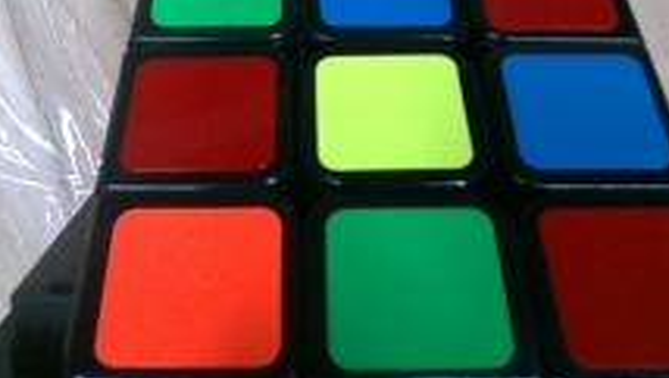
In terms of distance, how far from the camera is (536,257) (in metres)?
0.062

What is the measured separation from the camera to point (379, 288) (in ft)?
0.193

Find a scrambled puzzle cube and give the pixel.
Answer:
[401,207]

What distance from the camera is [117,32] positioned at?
235 millimetres

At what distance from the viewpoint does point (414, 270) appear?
6.0cm

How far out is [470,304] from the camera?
0.058m

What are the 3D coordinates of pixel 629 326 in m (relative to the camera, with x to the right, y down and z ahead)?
(0.025, 0.012, 0.059)

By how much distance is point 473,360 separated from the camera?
56mm

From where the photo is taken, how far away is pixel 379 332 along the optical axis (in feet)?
0.186

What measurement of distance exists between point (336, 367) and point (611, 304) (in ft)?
0.081

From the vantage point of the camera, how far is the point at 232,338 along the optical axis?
56 mm

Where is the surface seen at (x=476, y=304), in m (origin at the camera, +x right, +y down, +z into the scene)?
(0.012, 0.010, 0.058)
